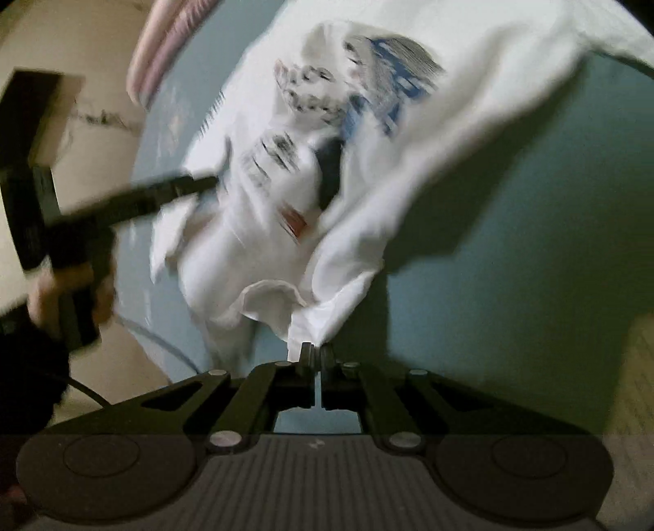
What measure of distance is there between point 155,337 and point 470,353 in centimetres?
67.4

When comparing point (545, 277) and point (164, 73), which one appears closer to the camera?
point (545, 277)

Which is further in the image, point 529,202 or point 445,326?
point 445,326

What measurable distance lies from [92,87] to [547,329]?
245.9 cm

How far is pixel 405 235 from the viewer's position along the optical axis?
18.7cm

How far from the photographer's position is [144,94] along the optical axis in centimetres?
100.9

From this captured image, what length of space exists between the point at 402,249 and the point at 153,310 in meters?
0.633

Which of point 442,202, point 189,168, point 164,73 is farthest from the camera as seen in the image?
point 164,73

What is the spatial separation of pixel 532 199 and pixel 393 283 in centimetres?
10.2

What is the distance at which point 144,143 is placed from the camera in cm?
100.7

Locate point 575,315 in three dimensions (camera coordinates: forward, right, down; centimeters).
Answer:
(10.9, 12.8, 1.7)

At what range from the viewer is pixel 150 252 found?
680 millimetres

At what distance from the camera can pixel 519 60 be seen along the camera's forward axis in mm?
117

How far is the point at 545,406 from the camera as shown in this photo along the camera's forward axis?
11.5 centimetres

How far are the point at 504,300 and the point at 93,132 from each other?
224.2cm

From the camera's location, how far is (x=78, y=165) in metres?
1.388

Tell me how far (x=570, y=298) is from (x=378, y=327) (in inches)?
4.89

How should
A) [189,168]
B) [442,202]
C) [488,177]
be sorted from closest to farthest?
[488,177] < [442,202] < [189,168]

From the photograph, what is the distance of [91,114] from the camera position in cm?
138.2

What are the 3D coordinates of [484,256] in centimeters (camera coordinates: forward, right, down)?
(14.9, 9.3, -1.4)

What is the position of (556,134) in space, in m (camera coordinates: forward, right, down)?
(0.112, 0.131, -0.080)

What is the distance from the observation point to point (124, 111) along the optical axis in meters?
1.533

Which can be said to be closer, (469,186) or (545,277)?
(545,277)
